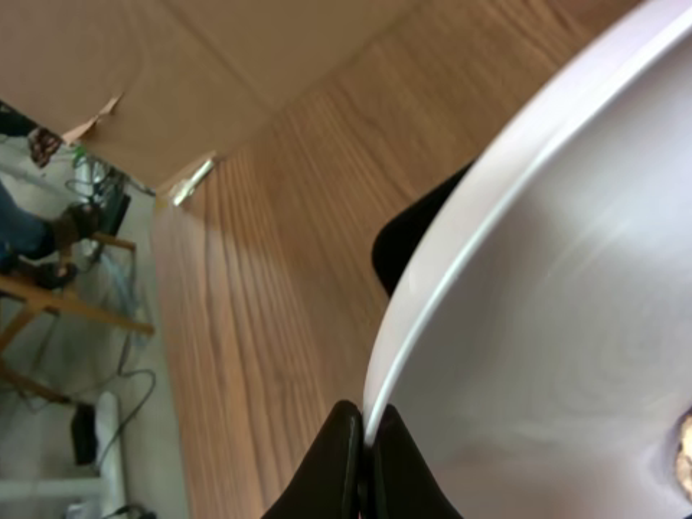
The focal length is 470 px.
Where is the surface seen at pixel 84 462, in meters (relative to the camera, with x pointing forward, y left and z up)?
(1.670, 0.919, -0.713)

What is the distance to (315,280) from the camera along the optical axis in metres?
0.376

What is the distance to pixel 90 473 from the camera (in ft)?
5.370

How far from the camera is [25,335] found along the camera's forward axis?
2190mm

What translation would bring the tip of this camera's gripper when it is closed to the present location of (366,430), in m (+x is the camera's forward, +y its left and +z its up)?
(-0.016, -0.001, 0.005)

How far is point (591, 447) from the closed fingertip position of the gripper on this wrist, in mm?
91

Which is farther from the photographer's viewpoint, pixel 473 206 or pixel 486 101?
pixel 486 101

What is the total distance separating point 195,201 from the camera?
0.497 metres

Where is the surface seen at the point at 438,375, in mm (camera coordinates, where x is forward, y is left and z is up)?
(101, -20, -25)

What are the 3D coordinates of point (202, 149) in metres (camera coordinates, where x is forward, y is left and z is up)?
(0.498, 0.150, 0.116)

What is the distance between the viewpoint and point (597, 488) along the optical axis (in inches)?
5.67

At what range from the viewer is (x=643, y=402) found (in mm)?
142

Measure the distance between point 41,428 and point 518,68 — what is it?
7.156 ft

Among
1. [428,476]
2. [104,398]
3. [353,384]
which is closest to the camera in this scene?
[428,476]

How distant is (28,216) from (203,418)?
146.8 cm

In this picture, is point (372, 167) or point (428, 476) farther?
point (372, 167)

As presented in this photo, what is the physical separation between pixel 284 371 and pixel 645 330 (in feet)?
0.898

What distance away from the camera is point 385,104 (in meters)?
0.408

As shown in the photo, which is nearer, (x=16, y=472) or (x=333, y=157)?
(x=333, y=157)

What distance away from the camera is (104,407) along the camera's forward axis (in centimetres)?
171.5

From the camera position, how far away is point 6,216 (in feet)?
4.570

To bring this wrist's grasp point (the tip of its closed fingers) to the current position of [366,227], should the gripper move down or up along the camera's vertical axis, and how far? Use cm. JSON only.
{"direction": "up", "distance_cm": 5.9}

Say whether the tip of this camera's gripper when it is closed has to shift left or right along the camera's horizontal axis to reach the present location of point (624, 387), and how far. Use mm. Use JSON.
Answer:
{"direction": "right", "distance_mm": 80}

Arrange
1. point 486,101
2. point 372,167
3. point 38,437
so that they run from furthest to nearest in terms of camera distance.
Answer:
point 38,437 > point 372,167 > point 486,101

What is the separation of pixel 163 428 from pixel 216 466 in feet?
4.675

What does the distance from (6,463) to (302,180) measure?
7.109ft

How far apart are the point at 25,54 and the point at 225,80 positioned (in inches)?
6.07
